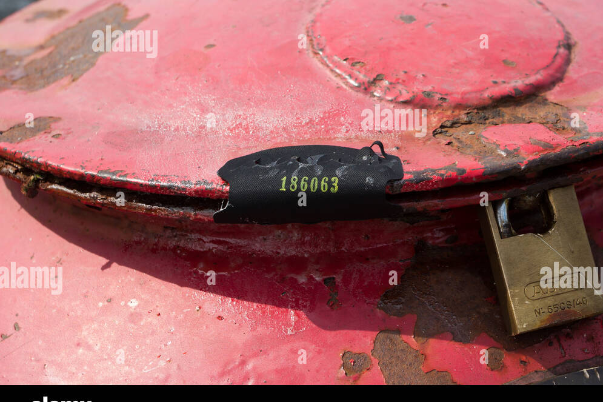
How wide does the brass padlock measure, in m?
I'd say 0.040m.
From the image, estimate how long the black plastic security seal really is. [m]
Maybe 0.067m.
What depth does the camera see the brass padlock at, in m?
Estimated at 0.390m.
